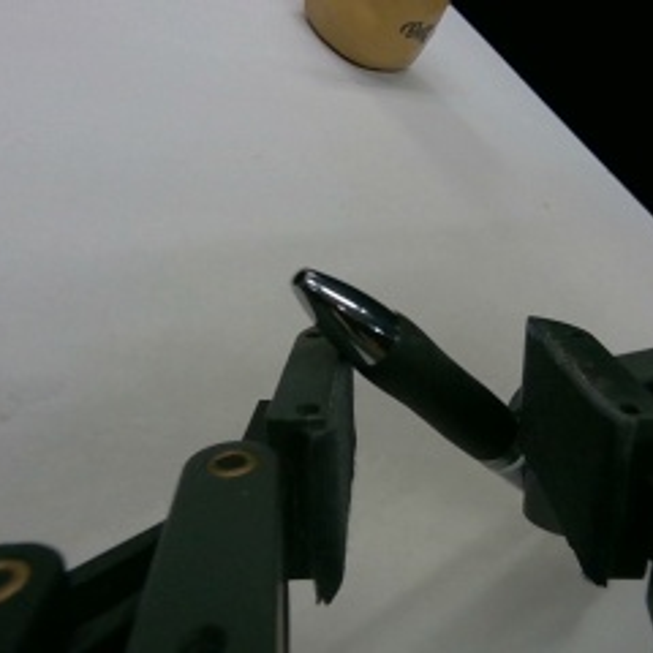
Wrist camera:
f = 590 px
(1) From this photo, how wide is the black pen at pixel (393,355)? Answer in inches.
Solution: 0.4 inches.
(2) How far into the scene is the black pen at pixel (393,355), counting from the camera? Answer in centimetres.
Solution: 8.8 centimetres.
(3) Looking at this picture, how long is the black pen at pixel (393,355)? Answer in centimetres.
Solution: 4.6 centimetres.
